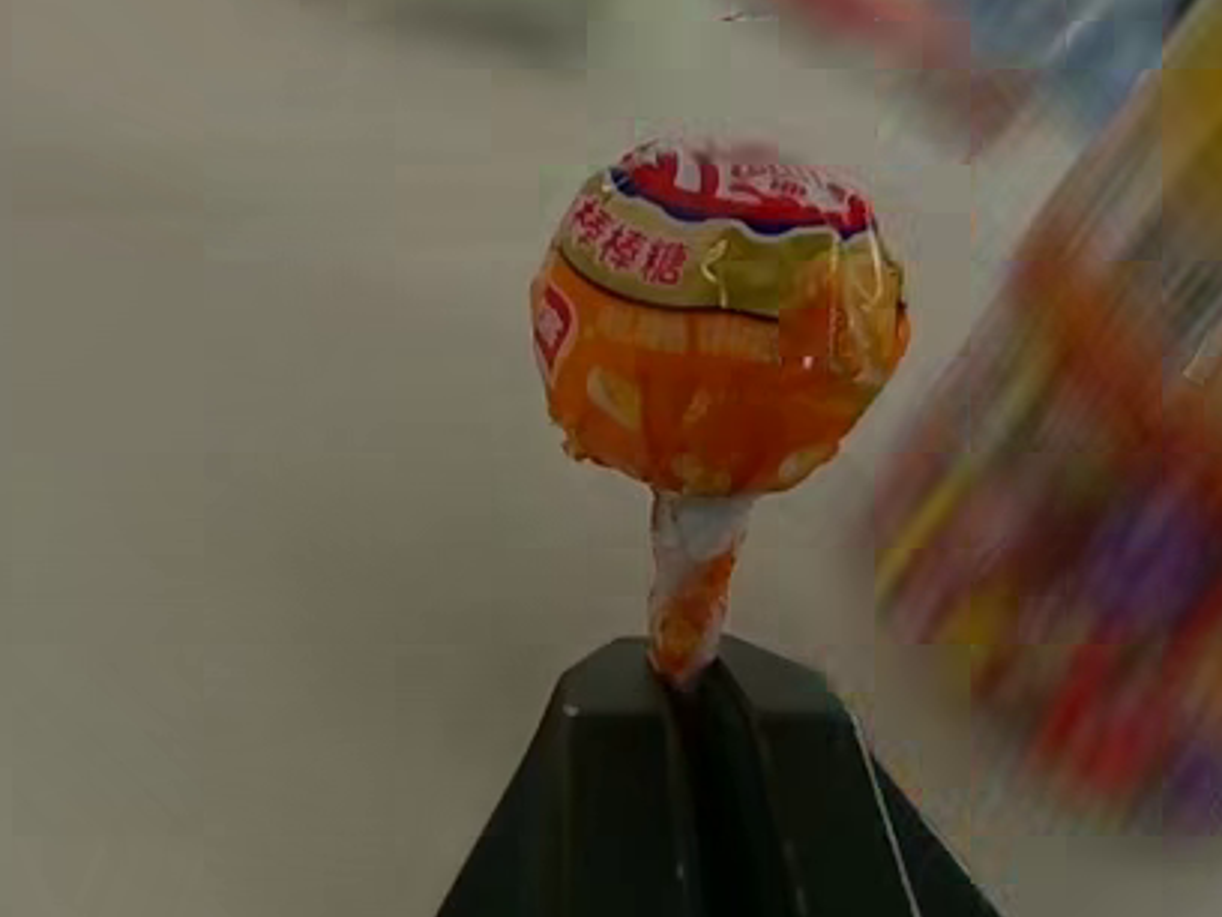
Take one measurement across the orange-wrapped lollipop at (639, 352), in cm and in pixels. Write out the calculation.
Real span: about 2.5 cm
Opposite edges: (535, 284), (818, 469)
Span in the image = sqrt((818 - 535)^2 + (469 - 284)^2) = 338 px
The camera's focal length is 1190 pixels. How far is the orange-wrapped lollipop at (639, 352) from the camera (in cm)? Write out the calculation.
Depth = focal length * real span / span in the image = 1190 * 2.5 / 338 = 8.8 cm
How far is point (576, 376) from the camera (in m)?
0.087
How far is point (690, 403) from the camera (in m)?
0.084
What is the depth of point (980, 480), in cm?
24.1
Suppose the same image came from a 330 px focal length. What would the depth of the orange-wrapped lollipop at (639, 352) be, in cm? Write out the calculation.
Depth = focal length * real span / span in the image = 330 * 2.5 / 338 = 2.4 cm
